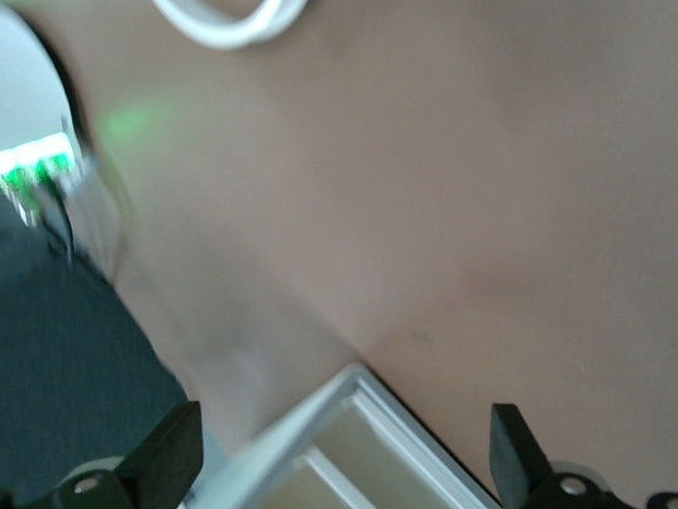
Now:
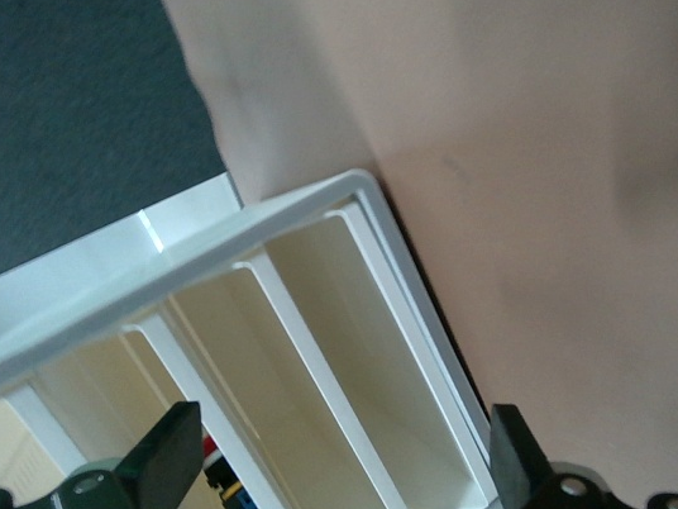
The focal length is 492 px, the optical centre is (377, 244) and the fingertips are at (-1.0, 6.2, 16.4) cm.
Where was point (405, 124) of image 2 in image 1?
[377, 322]
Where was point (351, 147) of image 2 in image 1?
[336, 353]
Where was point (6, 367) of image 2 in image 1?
out of view
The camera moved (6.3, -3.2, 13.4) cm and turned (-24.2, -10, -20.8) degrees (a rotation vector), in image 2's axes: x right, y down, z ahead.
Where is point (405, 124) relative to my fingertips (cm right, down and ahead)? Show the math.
Match in image 1: (377, 322)
Lens distortion: small
Corrected for the turn = (377, 322) rotated by (24.2, 10, 20.8) degrees = (474, 125)
Shift in x = 474 - 405 = 69 px
Pixels from centre = 474 - 377 = 97 px
Depth = (focal length * move right - pixels from centre * move ahead) / shift = (492 * 6.3 - 97 * 13.4) / 69 = (3099.6 - 1299.8) / 69 = 1799.8 / 69 = 26.1 cm
Right of the camera = (x - centre x) * depth / focal length = (405 - 377) * 26.1 / 492 = 1.5 cm
Down from the camera = (y - centre y) * depth / focal length = (124 - 244) * 26.1 / 492 = -6.4 cm
Offset = (right, down, depth) - fingertips = (1.5, -6.4, 26.1) - (-1.0, 6.2, 16.4) = (2.5, -12.6, 9.7) cm
Would closing now pinch that exact spot? no
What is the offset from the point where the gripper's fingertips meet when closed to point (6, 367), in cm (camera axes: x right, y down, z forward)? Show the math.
Match in image 1: out of view, so can't triangulate
Estimated depth ~ 24.4 cm
Right of the camera ~ -18.6 cm
Down from the camera ~ 6.2 cm
Offset = (right, down, depth) - fingertips = (-18.6, 6.2, 24.4) - (-1.0, 6.2, 16.4) = (-17.6, 0.0, 8.0) cm
Would closing now pinch that exact spot? no
